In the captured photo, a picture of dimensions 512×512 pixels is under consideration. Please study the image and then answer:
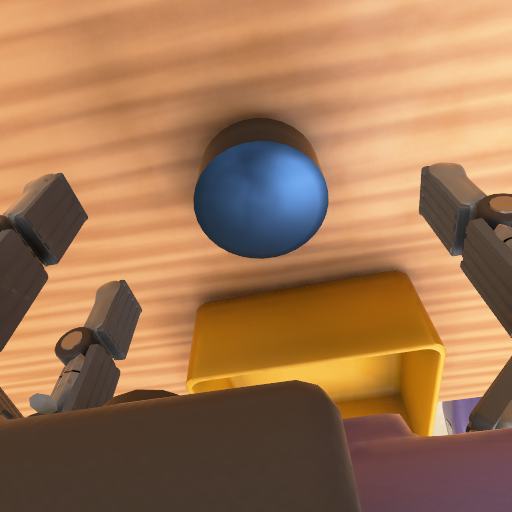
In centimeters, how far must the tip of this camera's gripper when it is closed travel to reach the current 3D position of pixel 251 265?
9.9

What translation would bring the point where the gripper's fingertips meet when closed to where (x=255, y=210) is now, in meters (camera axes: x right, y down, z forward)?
(0.000, -0.008, 0.031)

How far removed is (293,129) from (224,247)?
0.07 m

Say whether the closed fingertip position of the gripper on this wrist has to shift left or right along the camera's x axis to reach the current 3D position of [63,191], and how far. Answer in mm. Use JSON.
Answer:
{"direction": "left", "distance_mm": 70}

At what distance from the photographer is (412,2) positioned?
161 mm

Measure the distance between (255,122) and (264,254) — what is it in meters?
0.07

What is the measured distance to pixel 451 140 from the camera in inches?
7.86

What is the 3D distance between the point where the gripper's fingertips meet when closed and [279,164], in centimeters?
3.3

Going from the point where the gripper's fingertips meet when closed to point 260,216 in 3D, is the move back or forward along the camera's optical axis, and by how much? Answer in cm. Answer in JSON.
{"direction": "forward", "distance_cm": 3.3}

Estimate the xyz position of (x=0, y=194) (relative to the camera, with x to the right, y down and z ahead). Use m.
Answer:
(-0.145, -0.035, 0.214)

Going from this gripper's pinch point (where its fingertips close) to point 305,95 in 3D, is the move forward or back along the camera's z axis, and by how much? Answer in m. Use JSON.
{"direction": "forward", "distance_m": 0.030}

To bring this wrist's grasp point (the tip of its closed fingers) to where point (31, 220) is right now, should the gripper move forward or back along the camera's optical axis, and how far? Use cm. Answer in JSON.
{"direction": "back", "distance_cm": 3.6}

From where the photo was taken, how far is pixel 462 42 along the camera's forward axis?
171mm

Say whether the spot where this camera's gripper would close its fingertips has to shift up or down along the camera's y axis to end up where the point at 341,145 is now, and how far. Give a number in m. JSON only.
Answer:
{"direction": "up", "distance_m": 0.044}

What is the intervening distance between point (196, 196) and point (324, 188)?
2.40 inches

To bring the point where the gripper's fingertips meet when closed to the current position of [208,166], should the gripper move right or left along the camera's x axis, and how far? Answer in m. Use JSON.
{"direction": "left", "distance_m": 0.022}

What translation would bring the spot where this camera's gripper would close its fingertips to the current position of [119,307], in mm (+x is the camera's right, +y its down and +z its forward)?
(-58, 36, 7)

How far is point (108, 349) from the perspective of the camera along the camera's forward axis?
15.7cm

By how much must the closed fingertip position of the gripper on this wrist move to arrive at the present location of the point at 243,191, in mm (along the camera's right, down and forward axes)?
(-6, -16, 24)

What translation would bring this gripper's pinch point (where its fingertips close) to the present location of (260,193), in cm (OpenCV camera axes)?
(0.2, -1.5, 2.5)
